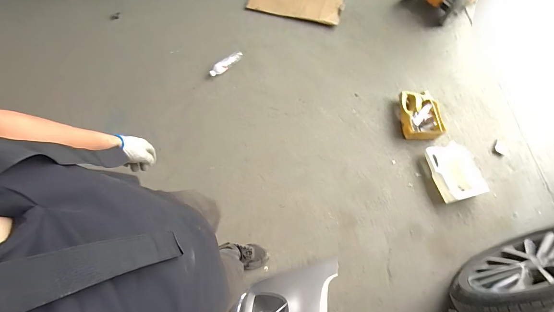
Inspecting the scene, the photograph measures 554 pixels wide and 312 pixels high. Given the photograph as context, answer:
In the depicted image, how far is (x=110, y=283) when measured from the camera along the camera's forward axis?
22.7cm

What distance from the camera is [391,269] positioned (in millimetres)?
1313

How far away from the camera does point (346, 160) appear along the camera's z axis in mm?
1511

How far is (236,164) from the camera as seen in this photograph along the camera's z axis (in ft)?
4.918

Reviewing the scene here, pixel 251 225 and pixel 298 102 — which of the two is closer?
pixel 251 225

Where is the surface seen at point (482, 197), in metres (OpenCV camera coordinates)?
(1.111, 0.224, 1.457)

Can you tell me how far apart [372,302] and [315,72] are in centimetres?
134.1

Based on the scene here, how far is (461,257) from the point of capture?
1322 mm

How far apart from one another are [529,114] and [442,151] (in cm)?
81.3

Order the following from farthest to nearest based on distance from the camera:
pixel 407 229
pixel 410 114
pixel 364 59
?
1. pixel 364 59
2. pixel 410 114
3. pixel 407 229

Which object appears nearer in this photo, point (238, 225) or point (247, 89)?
point (238, 225)

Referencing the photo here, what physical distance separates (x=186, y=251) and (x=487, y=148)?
1850mm

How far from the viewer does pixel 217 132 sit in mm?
1576

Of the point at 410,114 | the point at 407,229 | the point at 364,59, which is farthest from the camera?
the point at 364,59

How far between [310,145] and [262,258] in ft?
2.170

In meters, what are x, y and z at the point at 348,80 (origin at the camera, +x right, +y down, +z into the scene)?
(0.452, -0.480, 1.712)

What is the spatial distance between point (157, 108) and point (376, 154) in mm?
1378

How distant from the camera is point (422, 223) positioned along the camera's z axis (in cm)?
139.2

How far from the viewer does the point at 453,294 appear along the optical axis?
3.633 feet

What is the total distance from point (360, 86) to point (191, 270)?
1.570m

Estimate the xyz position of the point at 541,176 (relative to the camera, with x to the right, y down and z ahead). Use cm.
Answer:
(150.5, 11.9, 153.7)

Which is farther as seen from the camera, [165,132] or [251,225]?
[165,132]

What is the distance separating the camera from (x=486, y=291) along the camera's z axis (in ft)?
3.314
